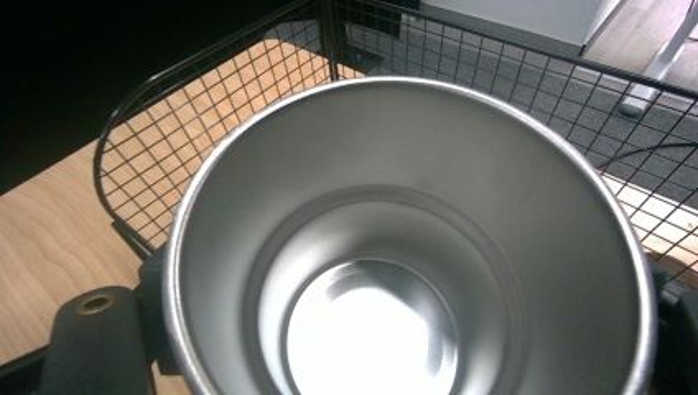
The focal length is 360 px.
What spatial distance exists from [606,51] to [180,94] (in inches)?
70.11

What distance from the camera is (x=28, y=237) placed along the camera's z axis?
0.344 m

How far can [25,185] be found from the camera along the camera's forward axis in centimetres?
39.1

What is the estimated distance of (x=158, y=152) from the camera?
402 mm

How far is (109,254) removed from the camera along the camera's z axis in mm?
324

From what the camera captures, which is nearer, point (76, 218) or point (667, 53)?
point (76, 218)

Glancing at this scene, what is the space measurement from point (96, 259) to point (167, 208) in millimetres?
73

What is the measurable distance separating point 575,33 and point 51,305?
5.896 ft

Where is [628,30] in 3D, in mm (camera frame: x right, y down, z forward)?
(1278, -762, 1623)

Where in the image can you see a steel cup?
(402, 247)

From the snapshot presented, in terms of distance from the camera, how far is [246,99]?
45.7cm

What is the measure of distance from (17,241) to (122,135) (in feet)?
0.499

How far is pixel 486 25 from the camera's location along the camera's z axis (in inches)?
64.11

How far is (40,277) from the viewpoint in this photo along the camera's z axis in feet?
1.035

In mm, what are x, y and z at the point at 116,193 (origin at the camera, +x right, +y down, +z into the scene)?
(-241, -4, 369)

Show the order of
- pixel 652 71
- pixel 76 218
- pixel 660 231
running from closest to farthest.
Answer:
1. pixel 660 231
2. pixel 76 218
3. pixel 652 71

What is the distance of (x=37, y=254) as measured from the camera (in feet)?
1.085
